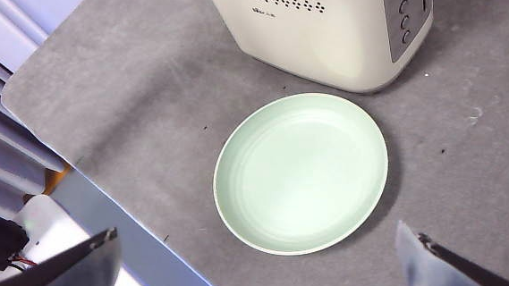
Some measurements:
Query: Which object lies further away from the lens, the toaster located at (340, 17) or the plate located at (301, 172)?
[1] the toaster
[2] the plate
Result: 2
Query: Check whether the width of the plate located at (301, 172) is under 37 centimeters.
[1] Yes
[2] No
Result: 1
